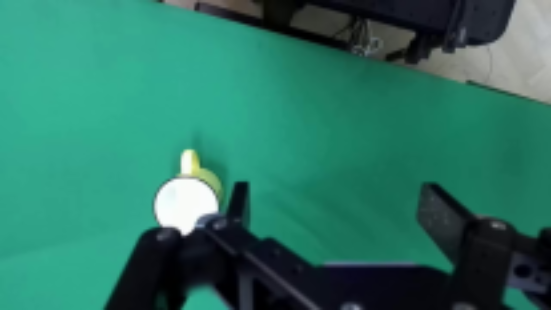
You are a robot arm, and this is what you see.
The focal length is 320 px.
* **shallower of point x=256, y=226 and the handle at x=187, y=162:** The handle at x=187, y=162
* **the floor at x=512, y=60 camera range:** 1436 millimetres
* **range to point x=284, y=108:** 520 millimetres
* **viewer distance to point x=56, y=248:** 549 millimetres
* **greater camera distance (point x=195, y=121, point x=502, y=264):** Point x=195, y=121
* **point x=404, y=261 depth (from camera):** 587 millimetres
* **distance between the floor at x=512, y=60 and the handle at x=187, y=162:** 1609 millimetres
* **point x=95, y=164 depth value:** 522 millimetres
